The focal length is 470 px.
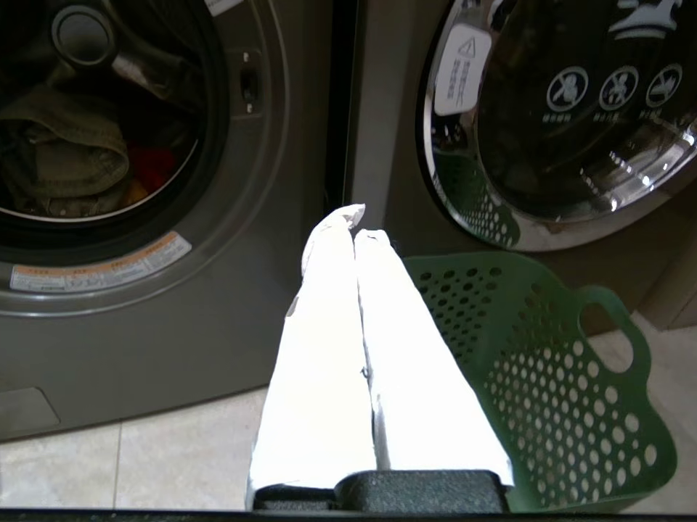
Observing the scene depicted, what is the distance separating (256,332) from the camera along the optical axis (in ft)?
2.521

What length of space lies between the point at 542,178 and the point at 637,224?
248mm

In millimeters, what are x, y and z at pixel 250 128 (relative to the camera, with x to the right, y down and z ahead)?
(-124, -164, 578)

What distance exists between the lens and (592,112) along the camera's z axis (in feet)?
2.136

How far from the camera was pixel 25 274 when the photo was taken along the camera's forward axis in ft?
1.923

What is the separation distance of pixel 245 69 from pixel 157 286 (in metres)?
0.317

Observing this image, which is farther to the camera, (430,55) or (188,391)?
(188,391)

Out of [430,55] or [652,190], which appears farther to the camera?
[652,190]

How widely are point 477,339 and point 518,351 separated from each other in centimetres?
7.9

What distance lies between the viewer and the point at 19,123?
638 mm

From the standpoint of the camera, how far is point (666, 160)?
2.432 ft

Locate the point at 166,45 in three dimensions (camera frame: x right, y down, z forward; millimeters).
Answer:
(-369, -435, 918)

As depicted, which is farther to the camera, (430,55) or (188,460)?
(188,460)

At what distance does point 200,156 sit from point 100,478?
557 millimetres

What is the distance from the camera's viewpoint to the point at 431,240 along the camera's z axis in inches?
28.48

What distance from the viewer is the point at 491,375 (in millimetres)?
867

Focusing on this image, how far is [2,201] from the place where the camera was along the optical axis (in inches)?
25.09

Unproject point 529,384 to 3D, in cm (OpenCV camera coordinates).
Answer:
(28.6, 19.9, 77.4)

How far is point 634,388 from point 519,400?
240mm

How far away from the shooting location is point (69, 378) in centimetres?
68.5

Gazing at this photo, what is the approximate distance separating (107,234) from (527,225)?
2.003 feet
